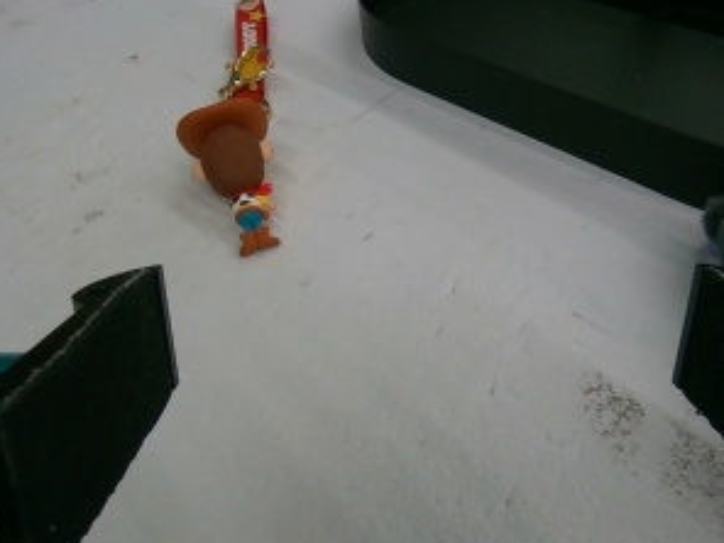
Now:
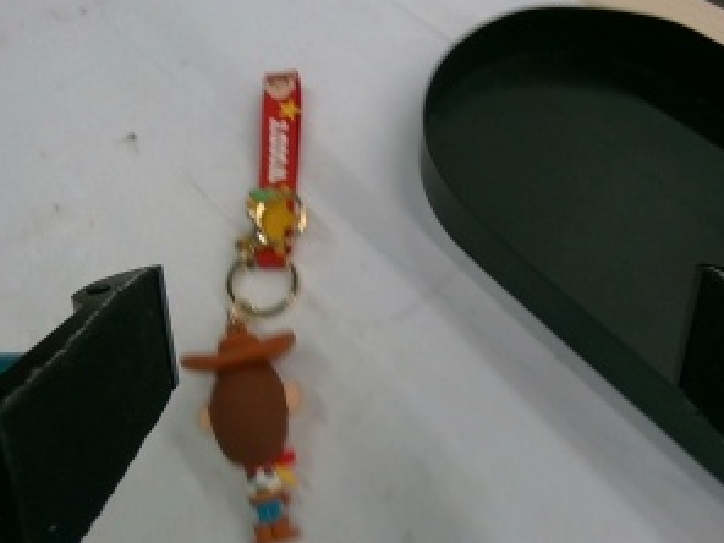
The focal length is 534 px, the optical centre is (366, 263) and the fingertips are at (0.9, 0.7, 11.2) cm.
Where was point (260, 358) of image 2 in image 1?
[238, 118]
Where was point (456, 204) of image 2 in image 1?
[390, 31]
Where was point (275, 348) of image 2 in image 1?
[250, 112]
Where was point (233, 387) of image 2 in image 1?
[217, 137]
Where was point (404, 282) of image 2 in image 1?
[355, 102]
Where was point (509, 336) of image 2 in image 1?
[441, 120]
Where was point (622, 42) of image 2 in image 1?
out of view
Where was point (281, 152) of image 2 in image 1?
[252, 40]
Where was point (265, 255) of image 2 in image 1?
[242, 92]
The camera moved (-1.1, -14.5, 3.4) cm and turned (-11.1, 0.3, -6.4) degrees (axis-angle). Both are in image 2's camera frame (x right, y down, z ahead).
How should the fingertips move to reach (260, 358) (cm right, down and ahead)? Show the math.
Same point in image 1: (238, 118)
Lens distortion: small
Without the rotation = (238, 118) rotated by (11.1, -0.3, 6.4) degrees = (249, -16)
Parallax in y = -16 − 358 = -374 px
Pixels from centre = -16 − 263 = -279 px
Depth = (focal length × move down − pixels from centre × move ahead) / parallax = (534 × (-14.5) − (-279) × 3.4) / (-374) = (-7743 − (-948.6)) / (-374) = -6794.4 / (-374) = 18.2 cm
Right of the camera = (x − centre x) × depth / focal length = (260 − 366) × 18.2 / 534 = -3.6 cm
Down from the camera = (y − centre y) × depth / focal length = (358 − 263) × 18.2 / 534 = 3.2 cm
From the fingertips = (right, down, depth) − fingertips = (-3.6, 3.2, 18.2) − (0.9, 0.7, 11.2) = (-4.5, 2.5, 7.0) cm
If I closed now, would that point be between the fingertips? no
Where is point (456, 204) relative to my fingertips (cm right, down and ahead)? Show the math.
Same point in image 1: (390, 31)
Lens distortion: small
Without the rotation = (390, 31) rotated by (11.1, -0.3, 6.4) degrees = (425, -100)
Parallax in y = -100 − 204 = -304 px
Pixels from centre = -100 − 263 = -363 px
Depth = (focal length × move down − pixels from centre × move ahead) / parallax = (534 × (-14.5) − (-363) × 3.4) / (-304) = (-7743 − (-1234.2)) / (-304) = -6508.8 / (-304) = 21.4 cm
Right of the camera = (x − centre x) × depth / focal length = (456 − 366) × 21.4 / 534 = 3.6 cm
Down from the camera = (y − centre y) × depth / focal length = (204 − 263) × 21.4 / 534 = -2.4 cm
From the fingertips = (right, down, depth) − fingertips = (3.6, -2.4, 21.4) − (0.9, 0.7, 11.2) = (2.7, -3.1, 10.2) cm
If I closed now, would that point be between the fingertips? no
